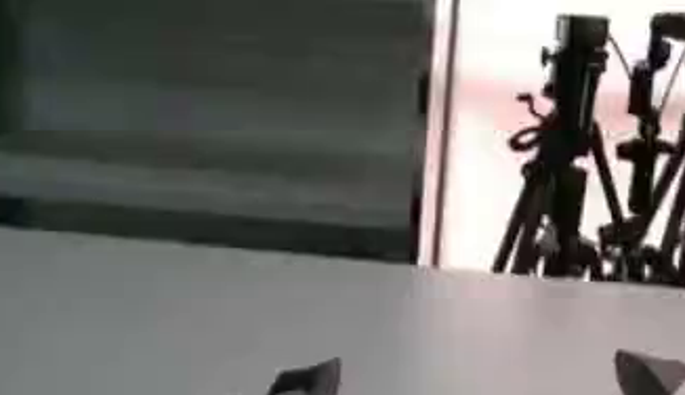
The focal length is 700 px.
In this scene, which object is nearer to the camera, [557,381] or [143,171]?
[557,381]

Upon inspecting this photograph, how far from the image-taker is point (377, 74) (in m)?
1.453

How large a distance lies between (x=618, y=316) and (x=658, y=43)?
2.335 ft

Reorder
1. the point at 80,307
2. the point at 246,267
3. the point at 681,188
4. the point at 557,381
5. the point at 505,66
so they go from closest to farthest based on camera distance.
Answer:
the point at 557,381 → the point at 80,307 → the point at 246,267 → the point at 681,188 → the point at 505,66

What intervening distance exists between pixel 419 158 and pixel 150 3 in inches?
30.64

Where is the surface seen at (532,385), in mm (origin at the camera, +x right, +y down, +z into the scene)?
(132, 131, 467)

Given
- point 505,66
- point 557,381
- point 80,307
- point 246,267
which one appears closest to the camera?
point 557,381

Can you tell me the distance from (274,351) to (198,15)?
1.122 metres

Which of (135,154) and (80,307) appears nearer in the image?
(80,307)

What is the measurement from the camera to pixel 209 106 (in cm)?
154.2

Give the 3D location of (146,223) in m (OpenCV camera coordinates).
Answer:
(-0.409, 0.058, 1.577)

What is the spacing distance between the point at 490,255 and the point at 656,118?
534mm

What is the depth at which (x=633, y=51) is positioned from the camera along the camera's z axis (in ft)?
4.884

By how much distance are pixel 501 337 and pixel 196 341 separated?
231mm

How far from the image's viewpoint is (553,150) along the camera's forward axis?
115.3 centimetres

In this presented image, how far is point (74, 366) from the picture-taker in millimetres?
498

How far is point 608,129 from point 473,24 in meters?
0.374

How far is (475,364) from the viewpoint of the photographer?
0.498 m

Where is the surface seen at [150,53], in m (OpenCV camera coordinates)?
(-0.387, -0.295, 1.542)

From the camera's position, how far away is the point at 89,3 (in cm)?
154.6

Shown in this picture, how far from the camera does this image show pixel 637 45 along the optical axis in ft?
4.876

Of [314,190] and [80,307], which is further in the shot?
[314,190]

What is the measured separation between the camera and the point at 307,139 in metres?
1.513
